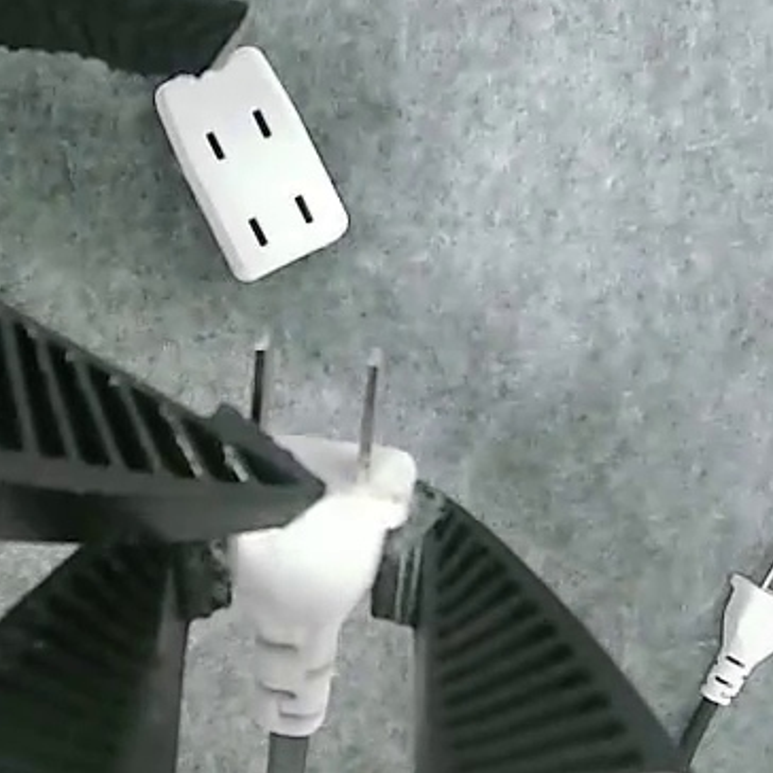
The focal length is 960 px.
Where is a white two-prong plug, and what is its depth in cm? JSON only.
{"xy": [300, 585], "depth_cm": 12.2}
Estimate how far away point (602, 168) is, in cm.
27.3
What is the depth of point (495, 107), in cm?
26.4
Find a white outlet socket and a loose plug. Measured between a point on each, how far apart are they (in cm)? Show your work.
White outlet socket: pixel (251, 160), depth: about 23.1 cm
Loose plug: pixel (765, 625), depth: about 29.9 cm
Gap in the image plane: about 20.2 cm
Depth gap = 29.9 - 23.1 = 6.8 cm
Distance = sqrt(gap in the image plane^2 + depth gap^2) = sqrt(20.2^2 + 6.8^2) = 21.3 cm
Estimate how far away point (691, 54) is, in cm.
27.5
